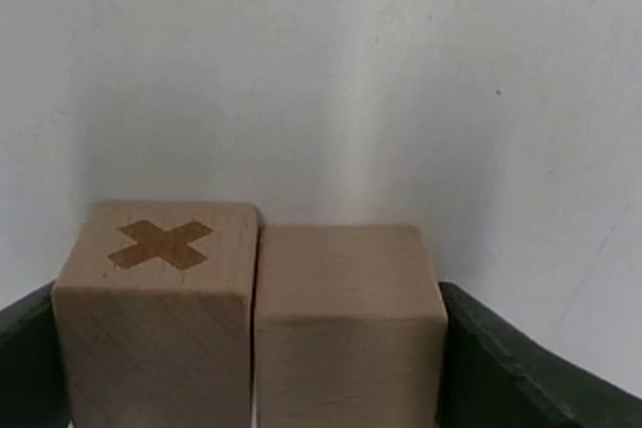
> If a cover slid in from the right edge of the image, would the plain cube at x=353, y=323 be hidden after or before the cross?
before
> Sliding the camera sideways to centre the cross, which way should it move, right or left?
left
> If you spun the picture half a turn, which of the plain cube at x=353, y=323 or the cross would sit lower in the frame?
the cross
